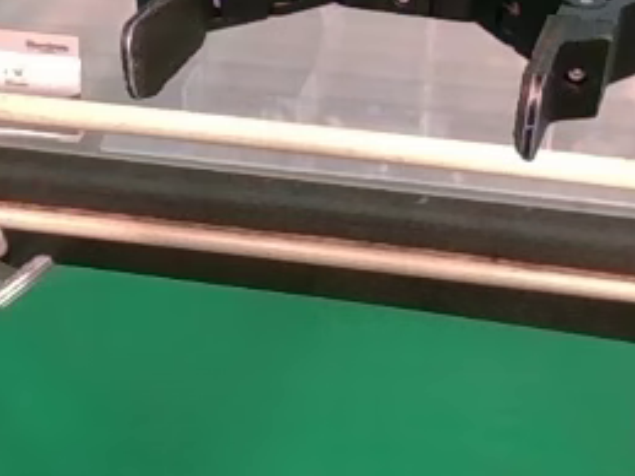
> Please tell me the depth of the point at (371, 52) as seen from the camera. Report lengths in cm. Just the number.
130.3
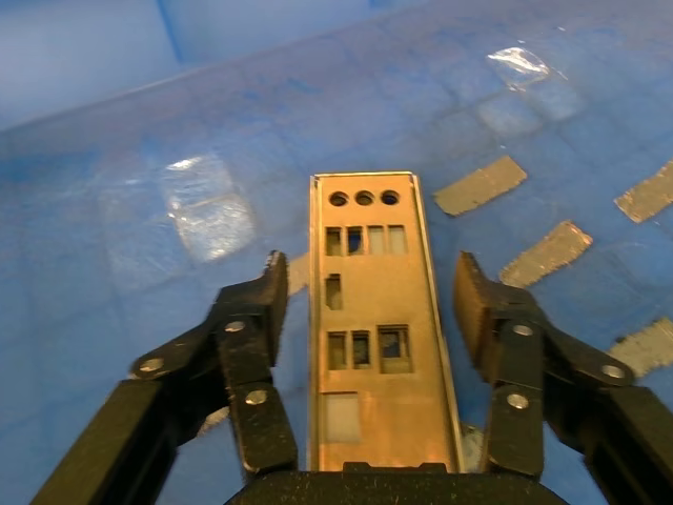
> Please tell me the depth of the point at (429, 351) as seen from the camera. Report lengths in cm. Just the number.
15.6
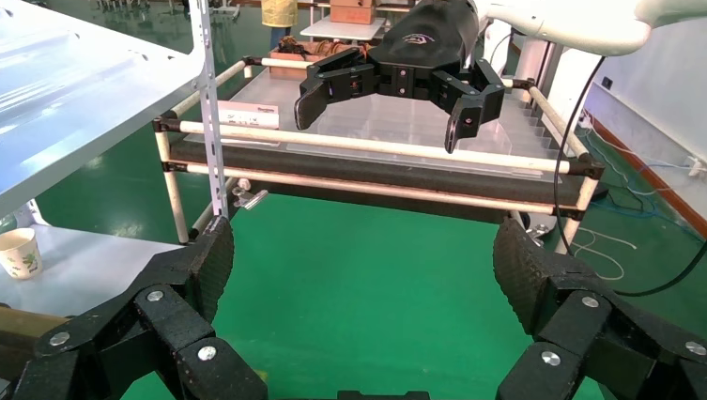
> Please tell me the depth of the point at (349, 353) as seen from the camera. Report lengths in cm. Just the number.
55.1
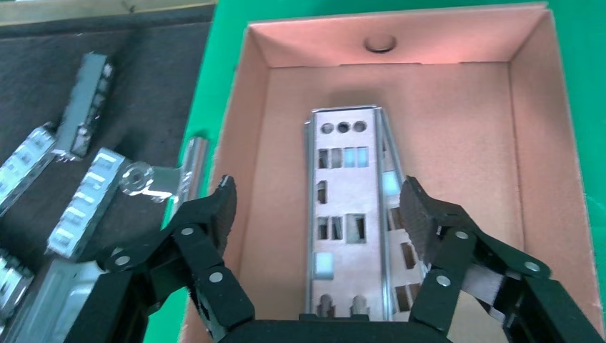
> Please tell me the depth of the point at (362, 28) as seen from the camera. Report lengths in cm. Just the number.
21.1
